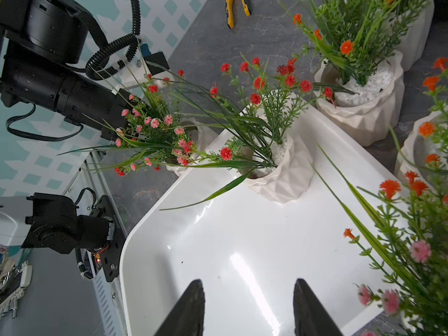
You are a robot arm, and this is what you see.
Prompt: In the gripper's own frame, what's the up/down move from the current aim to the potted gypsophila at 366,111 in cm?
Response: up: 4.5

Prompt: Sideways distance, fingertips to the potted gypsophila at 366,111 in cm?
Response: right: 11.5

Prompt: Depth estimate for the potted gypsophila at 366,111, please. I need it in cm.
Response: 21.6

